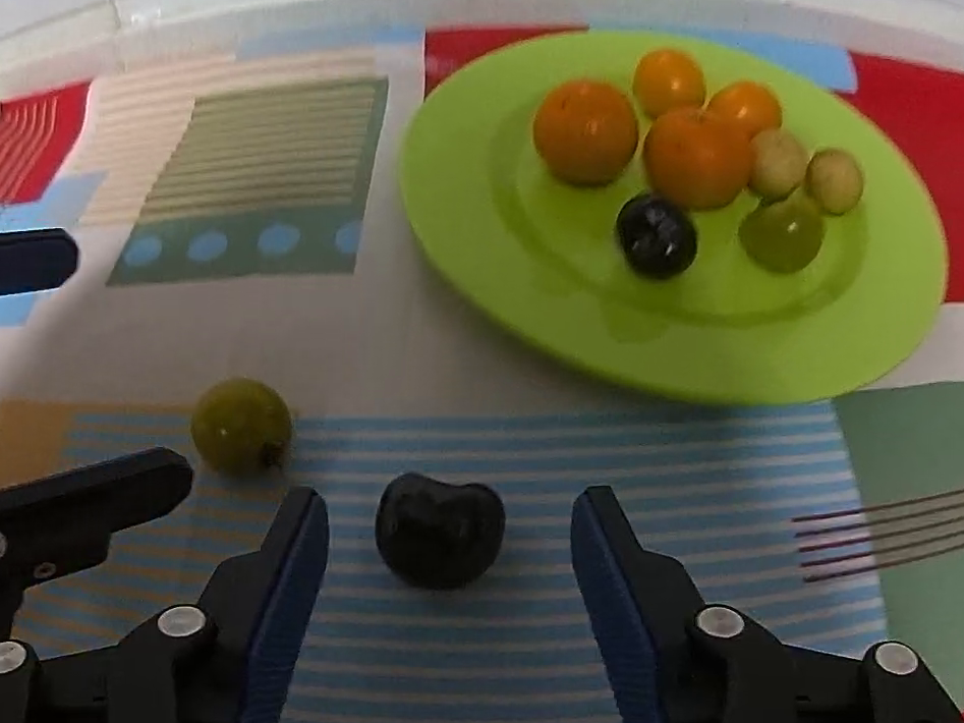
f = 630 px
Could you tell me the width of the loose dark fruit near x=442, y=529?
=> Roughly 3.0 centimetres.
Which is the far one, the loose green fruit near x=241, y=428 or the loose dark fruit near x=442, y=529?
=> The loose green fruit.
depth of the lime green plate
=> Roughly 18.2 centimetres.
